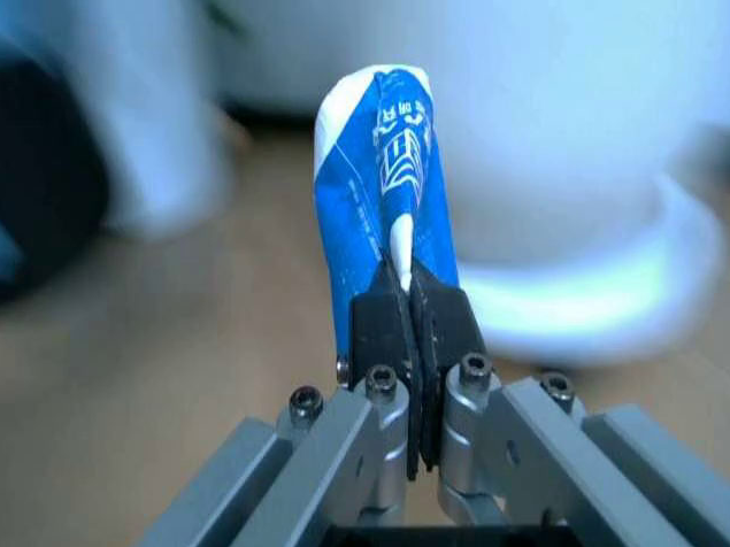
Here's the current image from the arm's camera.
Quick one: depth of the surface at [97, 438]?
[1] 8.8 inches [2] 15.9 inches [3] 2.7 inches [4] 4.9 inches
[2] 15.9 inches
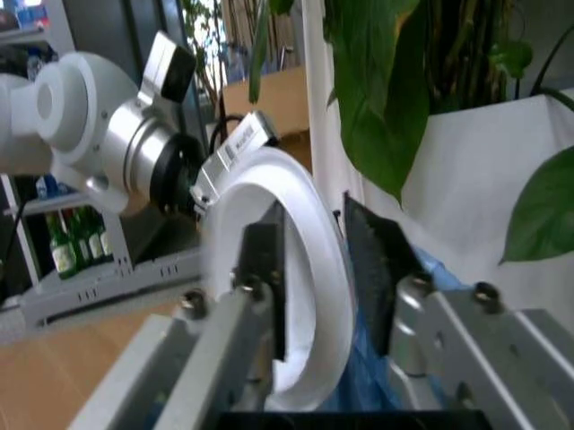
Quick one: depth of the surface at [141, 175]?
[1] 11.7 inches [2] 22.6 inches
[1] 11.7 inches
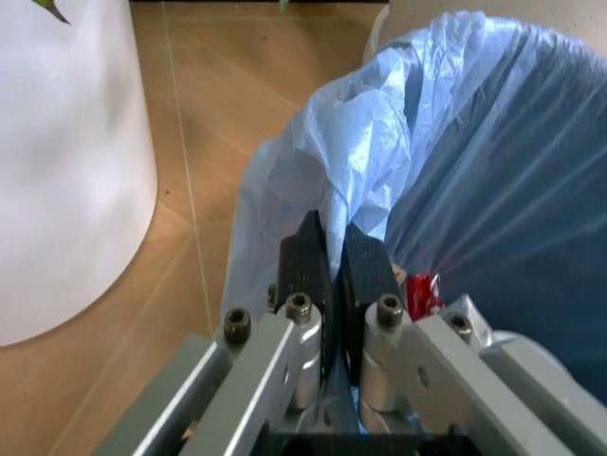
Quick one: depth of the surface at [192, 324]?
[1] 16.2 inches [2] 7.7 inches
[1] 16.2 inches
